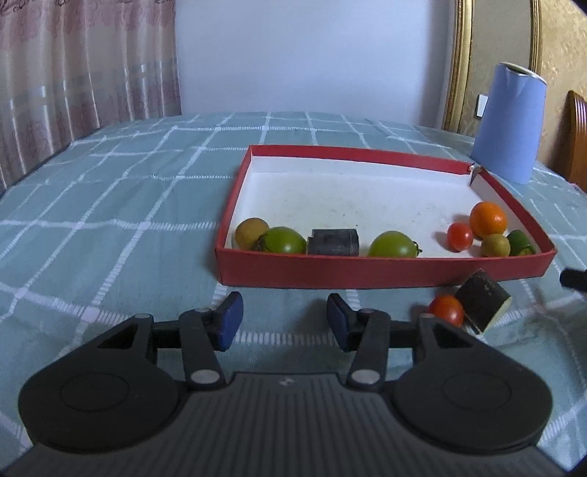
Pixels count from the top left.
(1) From where the camera is, is the spot at (x=452, y=185) the more distant one compared to the spot at (x=364, y=215)?
(A) No
(B) Yes
Solution: (B) Yes
(2) What distance separates the spot at (x=420, y=209) from the camera?
(A) 47.7 cm
(B) 14.1 cm
(C) 87.8 cm
(D) 26.0 cm
Solution: (D) 26.0 cm
(3) In terms of distance from the camera, by what margin does the spot at (x=474, y=92) exceed the spot at (x=482, y=147)?
(A) 14.4 cm
(B) 6.6 cm
(C) 31.2 cm
Solution: (C) 31.2 cm
(4) What's the depth to the spot at (x=203, y=372)?
(A) 10.5 cm
(B) 6.2 cm
Solution: (B) 6.2 cm
(5) Quick one: depth of the spot at (x=221, y=200)?
(A) 7.4 cm
(B) 13.9 cm
(C) 3.9 cm
(D) 26.2 cm
Solution: (D) 26.2 cm
(6) Straight-line distance, the spot at (x=452, y=185) to the spot at (x=420, y=209)?
(A) 10.4 cm
(B) 19.6 cm
Solution: (A) 10.4 cm
(7) How far are the spot at (x=364, y=215) and the spot at (x=203, y=372) from each other?
(A) 12.7 cm
(B) 7.7 cm
(C) 21.1 cm
Solution: (C) 21.1 cm
